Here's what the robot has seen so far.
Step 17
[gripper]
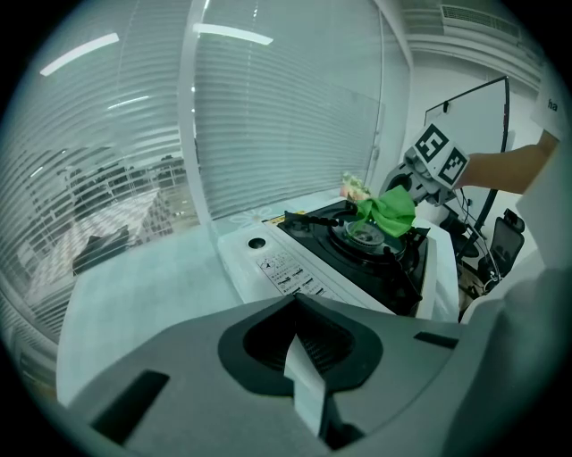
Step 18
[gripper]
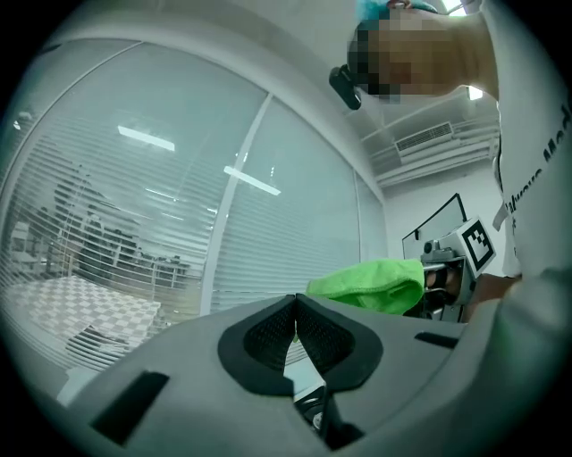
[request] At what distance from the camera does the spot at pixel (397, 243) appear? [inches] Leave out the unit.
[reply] 67.6
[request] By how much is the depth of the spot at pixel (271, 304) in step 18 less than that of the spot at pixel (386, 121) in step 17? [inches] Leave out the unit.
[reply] 27.8
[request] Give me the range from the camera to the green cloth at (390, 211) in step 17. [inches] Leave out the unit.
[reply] 8.3
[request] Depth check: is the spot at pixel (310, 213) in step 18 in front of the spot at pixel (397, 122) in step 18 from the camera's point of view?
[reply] Yes.
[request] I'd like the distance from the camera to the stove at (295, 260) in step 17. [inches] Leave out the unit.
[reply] 6.0
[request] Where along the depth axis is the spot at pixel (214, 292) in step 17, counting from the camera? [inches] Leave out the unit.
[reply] 7.5
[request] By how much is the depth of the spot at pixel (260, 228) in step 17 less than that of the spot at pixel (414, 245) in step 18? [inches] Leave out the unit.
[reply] 36.7
